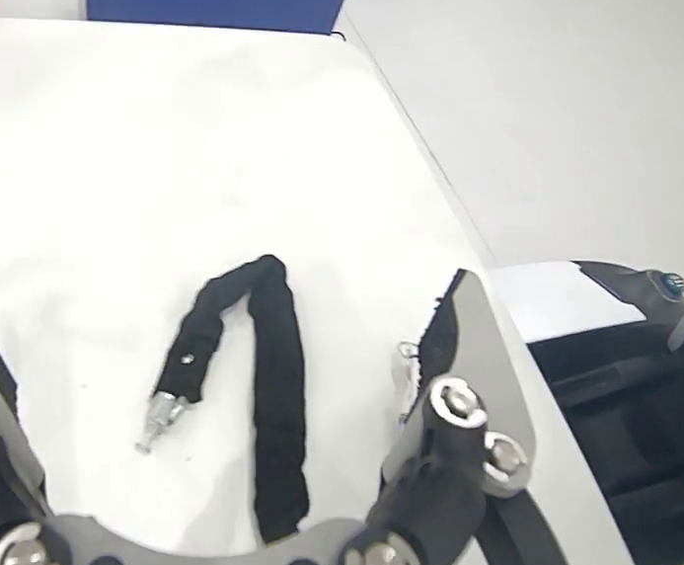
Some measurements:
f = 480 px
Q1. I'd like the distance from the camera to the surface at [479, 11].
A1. It's roughly 228.8 centimeters from the lens.

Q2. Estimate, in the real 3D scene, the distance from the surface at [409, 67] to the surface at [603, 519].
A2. About 174.7 centimeters, straight-line.

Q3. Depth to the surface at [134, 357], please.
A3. Roughly 29.3 centimeters.

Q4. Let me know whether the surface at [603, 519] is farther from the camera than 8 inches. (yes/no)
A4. Yes.

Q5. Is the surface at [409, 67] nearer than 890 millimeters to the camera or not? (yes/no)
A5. No.

